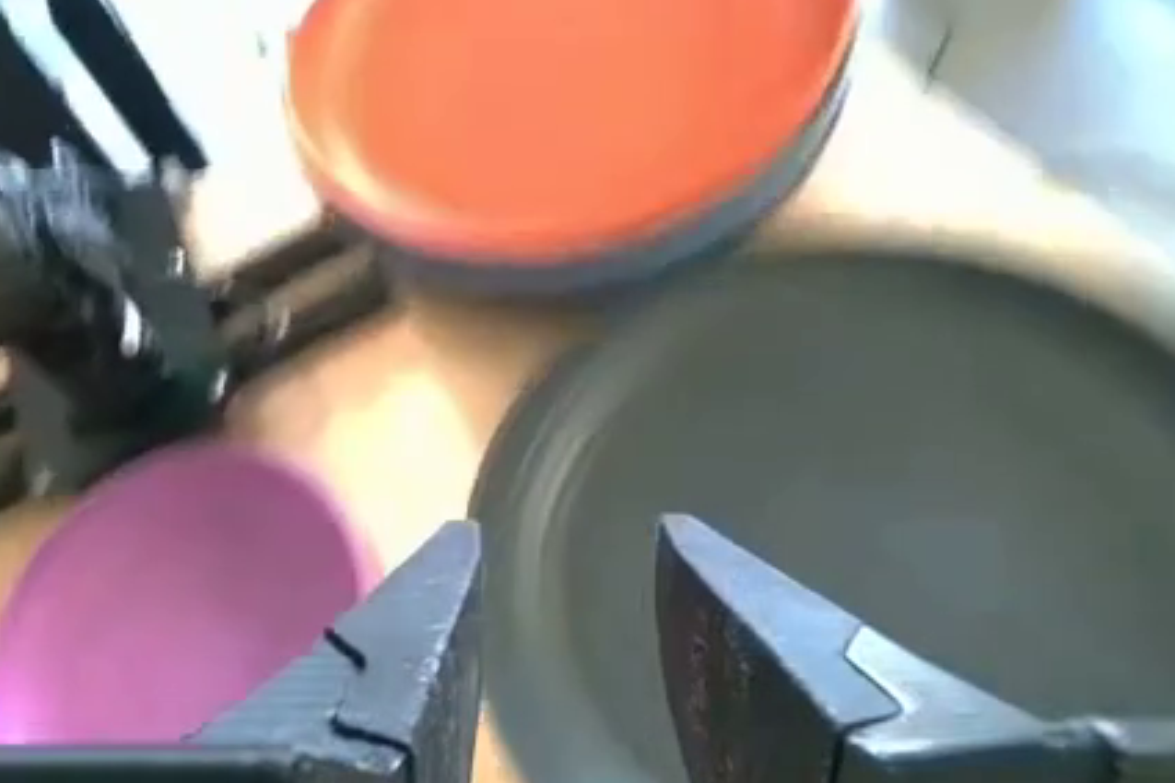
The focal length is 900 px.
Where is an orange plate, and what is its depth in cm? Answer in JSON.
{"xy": [568, 56], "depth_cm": 31.4}
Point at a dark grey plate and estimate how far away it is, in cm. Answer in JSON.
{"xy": [960, 452], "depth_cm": 23.0}
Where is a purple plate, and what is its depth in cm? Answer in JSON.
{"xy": [194, 576], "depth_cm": 45.7}
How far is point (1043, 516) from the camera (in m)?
0.22
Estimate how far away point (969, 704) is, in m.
0.06
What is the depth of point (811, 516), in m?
0.23
